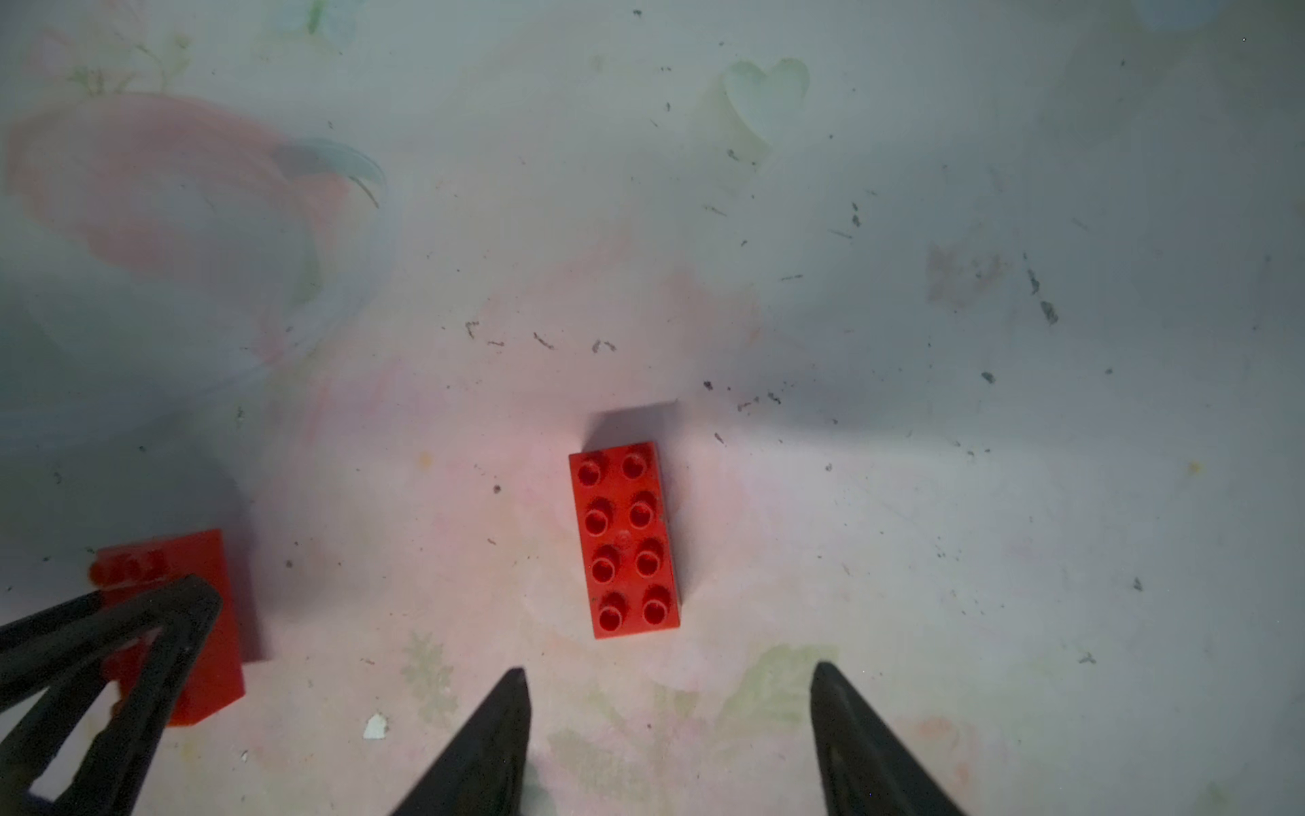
Question: In the real world, how wide is the free red brick? Reply in plain English.
Answer: Roughly 1.3 in.

Question: how far away is the free red brick from the camera in this shot
Reply in plain English.
Answer: Estimated at 6.6 in.

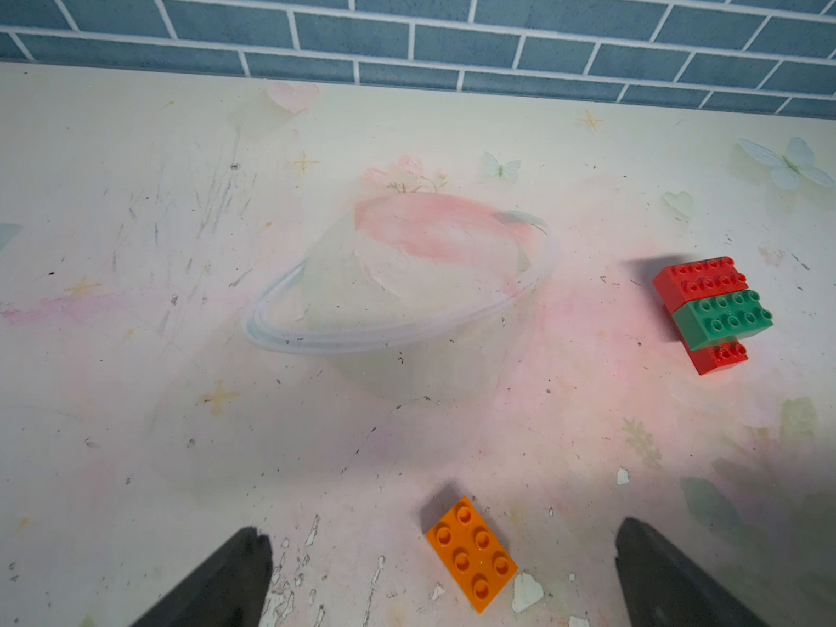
Question: In the real world, how wide is the orange brick? Reply in plain English.
Answer: Roughly 1.2 in.

Question: how far away is the orange brick from the camera in this shot
Reply in plain English.
Answer: Estimated at 8.3 in.

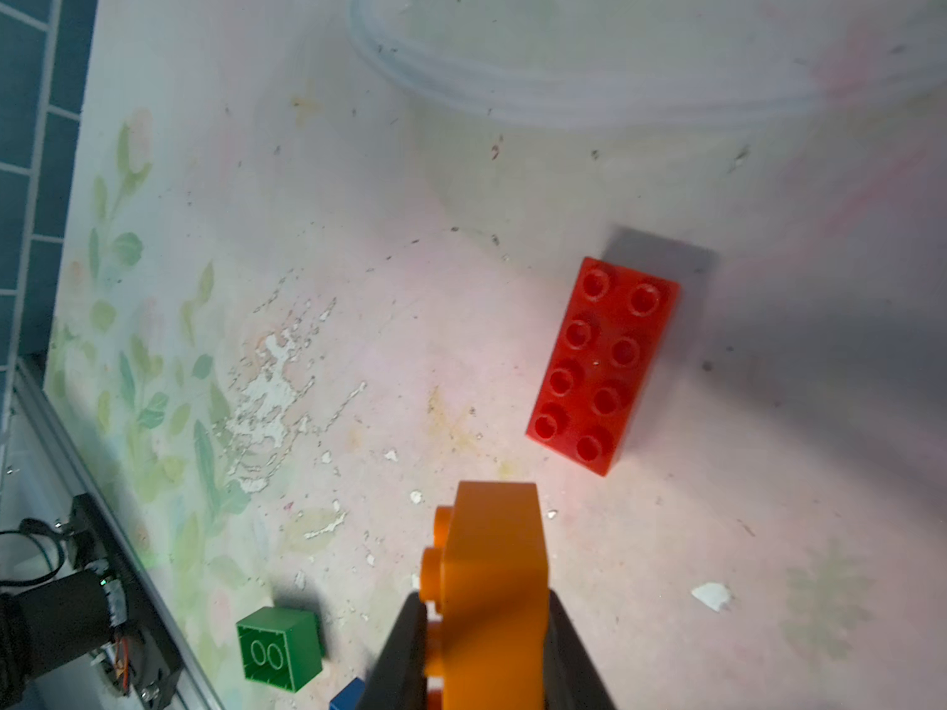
Question: In the real world, how wide is the red brick at 603,365? Reply in plain English.
Answer: Roughly 1.2 in.

Question: how far away is the orange brick at 492,549 from the camera in this shot
Reply in plain English.
Answer: Estimated at 3.1 in.

